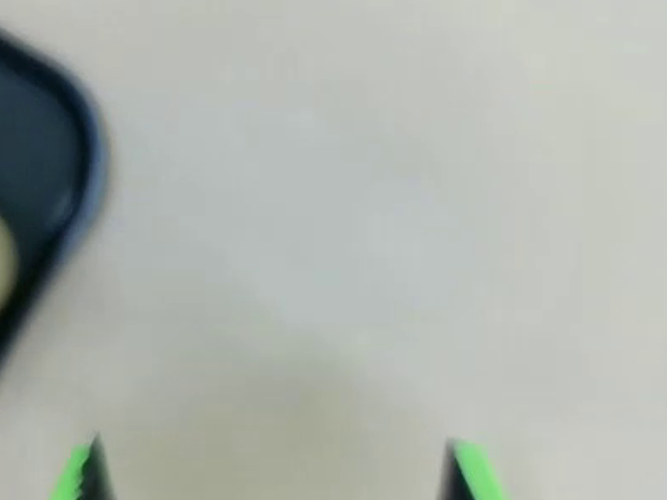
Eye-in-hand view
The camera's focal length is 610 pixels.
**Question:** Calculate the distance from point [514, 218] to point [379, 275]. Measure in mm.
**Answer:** 80 millimeters

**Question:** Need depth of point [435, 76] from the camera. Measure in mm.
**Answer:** 305 millimeters

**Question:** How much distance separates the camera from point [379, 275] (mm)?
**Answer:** 295 millimeters

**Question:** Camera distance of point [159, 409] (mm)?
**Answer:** 272 millimeters

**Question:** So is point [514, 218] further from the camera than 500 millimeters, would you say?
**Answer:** no

